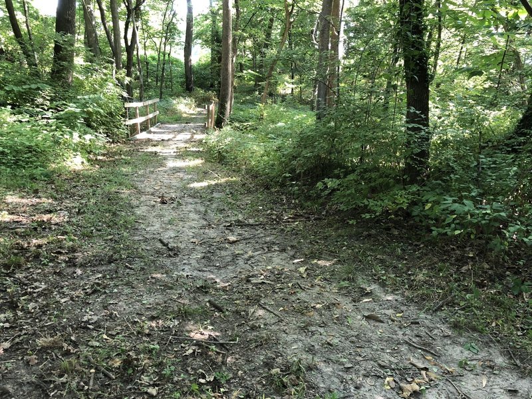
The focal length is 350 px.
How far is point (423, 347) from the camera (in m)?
2.993
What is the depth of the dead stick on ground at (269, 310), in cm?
347.1
